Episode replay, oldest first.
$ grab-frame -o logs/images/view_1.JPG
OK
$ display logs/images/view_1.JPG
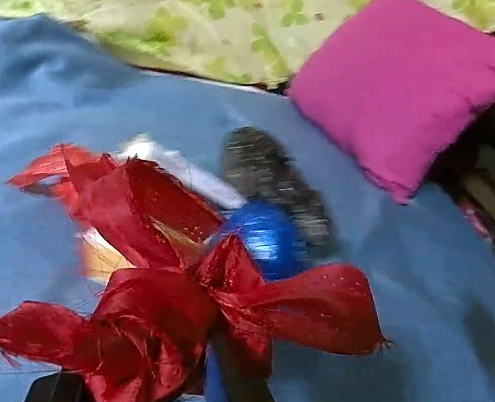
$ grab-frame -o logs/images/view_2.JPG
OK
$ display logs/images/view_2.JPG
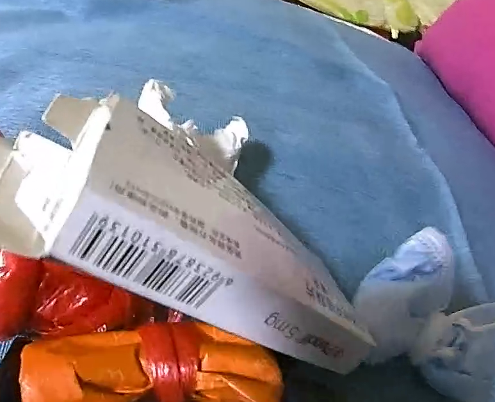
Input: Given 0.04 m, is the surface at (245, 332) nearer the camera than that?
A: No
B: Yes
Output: A: No
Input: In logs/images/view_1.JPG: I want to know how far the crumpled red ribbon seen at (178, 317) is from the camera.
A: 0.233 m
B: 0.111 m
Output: B: 0.111 m
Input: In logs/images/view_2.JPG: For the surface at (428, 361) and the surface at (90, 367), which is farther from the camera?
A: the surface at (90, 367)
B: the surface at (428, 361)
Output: B: the surface at (428, 361)
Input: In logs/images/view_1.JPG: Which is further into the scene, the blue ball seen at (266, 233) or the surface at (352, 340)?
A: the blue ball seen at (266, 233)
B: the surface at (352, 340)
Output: A: the blue ball seen at (266, 233)
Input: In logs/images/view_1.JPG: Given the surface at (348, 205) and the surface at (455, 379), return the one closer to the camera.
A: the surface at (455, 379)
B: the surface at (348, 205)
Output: A: the surface at (455, 379)
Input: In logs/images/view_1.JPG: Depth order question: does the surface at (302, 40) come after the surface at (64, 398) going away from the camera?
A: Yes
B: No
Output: A: Yes
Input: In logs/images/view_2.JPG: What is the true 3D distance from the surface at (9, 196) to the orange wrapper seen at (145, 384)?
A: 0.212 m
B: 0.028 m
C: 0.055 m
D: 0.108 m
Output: C: 0.055 m
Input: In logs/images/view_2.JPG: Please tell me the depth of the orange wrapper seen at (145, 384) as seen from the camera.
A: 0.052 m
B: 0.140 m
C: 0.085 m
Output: C: 0.085 m
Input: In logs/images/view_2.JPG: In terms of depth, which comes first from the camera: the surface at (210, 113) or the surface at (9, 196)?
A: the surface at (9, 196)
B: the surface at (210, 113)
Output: A: the surface at (9, 196)
